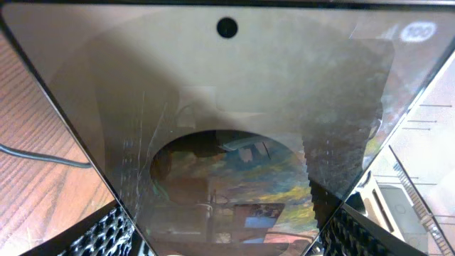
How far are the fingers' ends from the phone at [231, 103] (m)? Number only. 0.055
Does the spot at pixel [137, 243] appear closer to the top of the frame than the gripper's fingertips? no
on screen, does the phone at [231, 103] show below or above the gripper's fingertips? above
